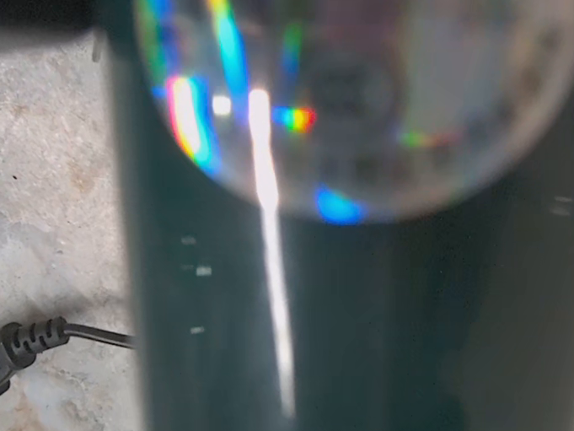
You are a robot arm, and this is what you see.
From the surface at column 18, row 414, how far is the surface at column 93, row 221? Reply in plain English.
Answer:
~10 cm
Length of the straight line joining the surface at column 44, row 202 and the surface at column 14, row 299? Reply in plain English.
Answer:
Roughly 4 cm in a straight line.
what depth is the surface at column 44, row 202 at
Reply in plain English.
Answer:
Somewhere near 23 cm.
